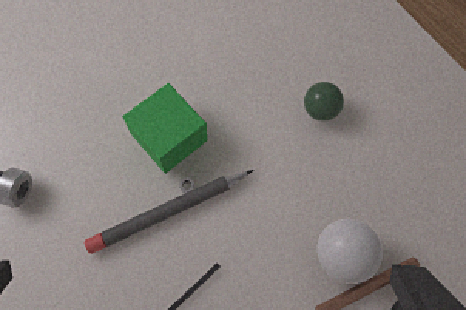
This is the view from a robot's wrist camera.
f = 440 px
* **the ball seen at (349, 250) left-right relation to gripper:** right
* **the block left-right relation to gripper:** left
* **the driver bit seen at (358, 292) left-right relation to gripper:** right
